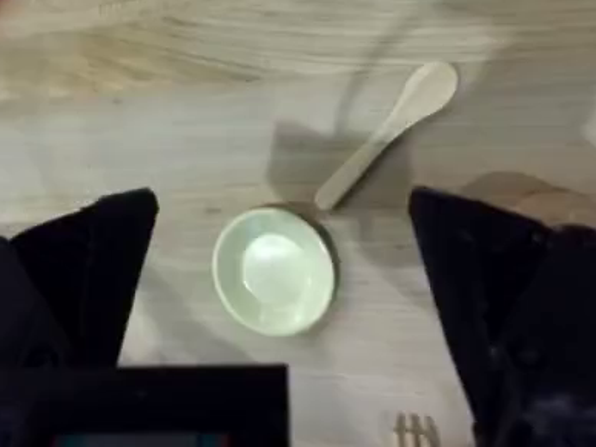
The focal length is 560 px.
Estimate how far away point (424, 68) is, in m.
0.32
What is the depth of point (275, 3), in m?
0.34
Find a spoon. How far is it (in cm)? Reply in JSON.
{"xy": [387, 134], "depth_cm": 32.5}
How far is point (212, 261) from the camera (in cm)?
35.7
